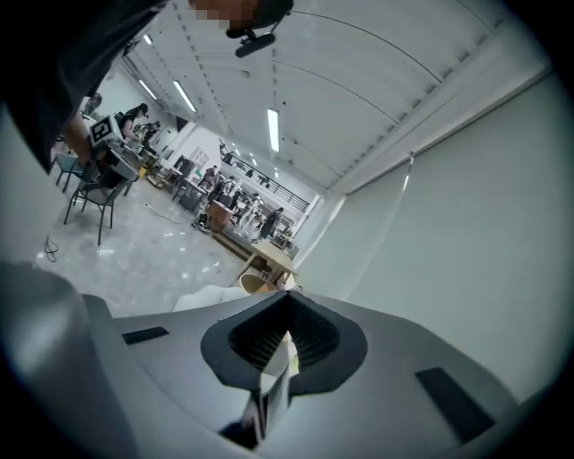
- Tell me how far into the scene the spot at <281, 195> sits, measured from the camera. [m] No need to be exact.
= 5.22
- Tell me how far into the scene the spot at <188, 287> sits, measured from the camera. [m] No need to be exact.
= 1.32
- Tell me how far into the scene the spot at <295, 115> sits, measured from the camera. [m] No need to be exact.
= 2.00
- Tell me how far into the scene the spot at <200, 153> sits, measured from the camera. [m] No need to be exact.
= 4.16
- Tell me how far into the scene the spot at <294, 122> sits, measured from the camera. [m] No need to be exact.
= 2.19
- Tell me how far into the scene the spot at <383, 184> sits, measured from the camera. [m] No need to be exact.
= 1.52
